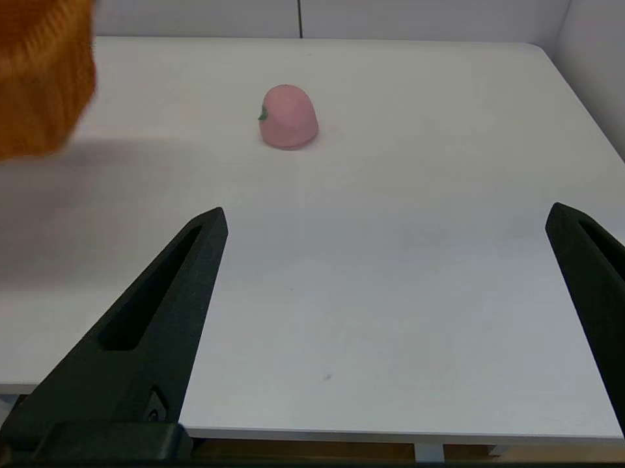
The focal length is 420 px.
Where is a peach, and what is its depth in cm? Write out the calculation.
Pixel: (288, 117)
Edges: (278, 85), (294, 149)
Size in the image = √((294 − 278)² + (149 − 85)²) = 66 px
Physical size ≈ 6.9 cm
Depth = focal length × physical size / size in the image = 420 × 6.9 / 66 = 43.9 cm
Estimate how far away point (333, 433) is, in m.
0.250
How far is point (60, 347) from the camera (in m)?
0.286
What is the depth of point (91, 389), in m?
0.067
